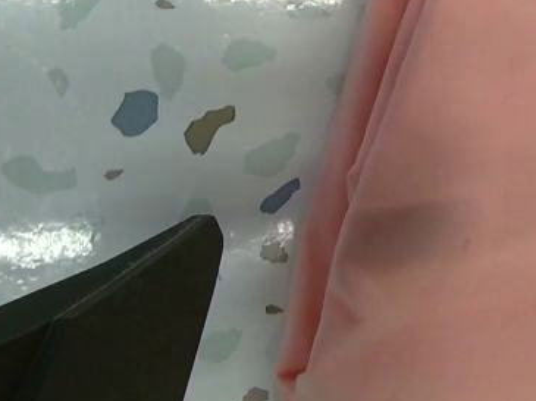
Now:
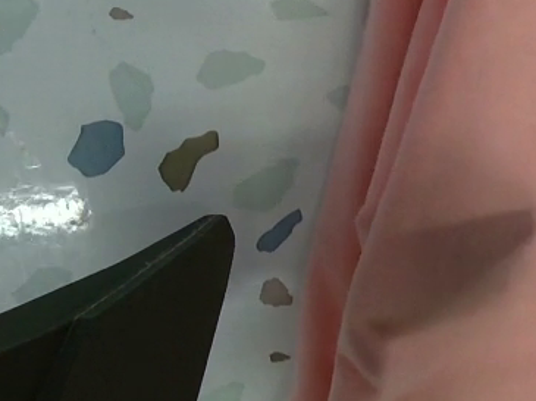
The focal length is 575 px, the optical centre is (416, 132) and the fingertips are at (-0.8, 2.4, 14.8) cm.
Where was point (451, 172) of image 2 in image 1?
[423, 148]
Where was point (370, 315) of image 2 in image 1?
[351, 275]
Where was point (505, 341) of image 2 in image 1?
[468, 299]
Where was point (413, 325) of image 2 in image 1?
[387, 284]
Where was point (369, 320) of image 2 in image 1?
[350, 280]
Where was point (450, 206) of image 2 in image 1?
[422, 178]
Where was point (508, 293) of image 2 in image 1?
[470, 257]
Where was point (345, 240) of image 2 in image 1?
[334, 206]
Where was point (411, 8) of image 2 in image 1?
[397, 13]
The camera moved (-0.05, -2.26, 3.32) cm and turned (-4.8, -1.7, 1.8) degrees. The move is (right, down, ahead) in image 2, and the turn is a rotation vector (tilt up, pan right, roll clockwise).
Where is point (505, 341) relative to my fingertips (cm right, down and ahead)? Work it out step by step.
Same point in image 1: (468, 299)
Lens distortion: small
Without the rotation = (468, 299) rotated by (4.8, 1.7, -1.8) degrees = (488, 246)
Disparity in y = 246 - 341 = -95 px
Pixels from centre = 246 - 132 = 114 px
Depth = (focal length * move down - pixels from centre * move ahead) / disparity = (575 * (-2.26) - 114 * 3.32) / (-95) = (-1299.5 - 378.48) / (-95) = -1677.98 / (-95) = 17.7 cm
Right of the camera = (x - centre x) * depth / focal length = (505 - 416) * 17.7 / 575 = 2.7 cm
Down from the camera = (y - centre y) * depth / focal length = (341 - 132) * 17.7 / 575 = 6.4 cm
Offset = (right, down, depth) - fingertips = (2.7, 6.4, 17.7) - (-0.8, 2.4, 14.8) = (3.5, 4.0, 2.9) cm
Between the fingers? no
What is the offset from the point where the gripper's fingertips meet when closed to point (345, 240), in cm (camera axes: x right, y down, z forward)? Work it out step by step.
Same point in image 1: (334, 206)
Lens distortion: small
Without the rotation = (334, 206) rotated by (4.8, 1.7, -1.8) degrees = (353, 159)
Disparity in y = 159 - 240 = -81 px
Pixels from centre = 159 - 132 = 27 px
Depth = (focal length * move down - pixels from centre * move ahead) / disparity = (575 * (-2.26) - 27 * 3.32) / (-81) = (-1299.5 - 89.64) / (-81) = -1389.14 / (-81) = 17.1 cm
Right of the camera = (x - centre x) * depth / focal length = (345 - 416) * 17.1 / 575 = -2.1 cm
Down from the camera = (y - centre y) * depth / focal length = (240 - 132) * 17.1 / 575 = 3.2 cm
Offset = (right, down, depth) - fingertips = (-2.1, 3.2, 17.1) - (-0.8, 2.4, 14.8) = (-1.3, 0.8, 2.3) cm
Between the fingers? no
